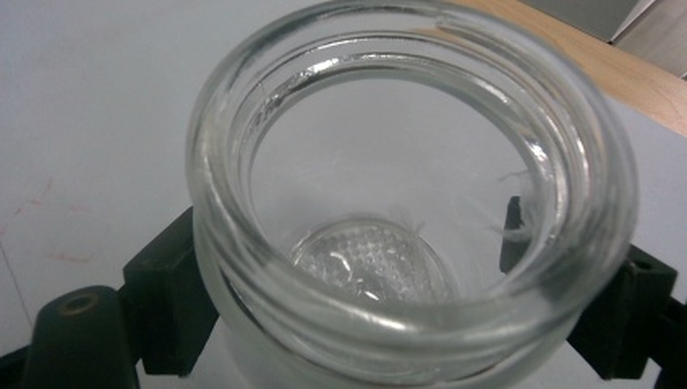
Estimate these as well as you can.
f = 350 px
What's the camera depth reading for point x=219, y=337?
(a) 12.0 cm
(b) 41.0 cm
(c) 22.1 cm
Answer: a
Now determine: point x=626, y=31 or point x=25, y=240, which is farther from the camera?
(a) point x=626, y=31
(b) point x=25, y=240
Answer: a
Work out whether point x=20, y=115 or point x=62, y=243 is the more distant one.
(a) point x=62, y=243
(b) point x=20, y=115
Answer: b
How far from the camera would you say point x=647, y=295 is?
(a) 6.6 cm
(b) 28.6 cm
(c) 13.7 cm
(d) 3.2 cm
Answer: a
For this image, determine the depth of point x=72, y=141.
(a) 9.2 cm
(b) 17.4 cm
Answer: b
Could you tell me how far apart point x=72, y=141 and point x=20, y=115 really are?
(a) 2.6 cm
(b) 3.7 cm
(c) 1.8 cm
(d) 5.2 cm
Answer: b
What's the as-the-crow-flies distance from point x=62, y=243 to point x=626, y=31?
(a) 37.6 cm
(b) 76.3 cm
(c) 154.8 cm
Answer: c
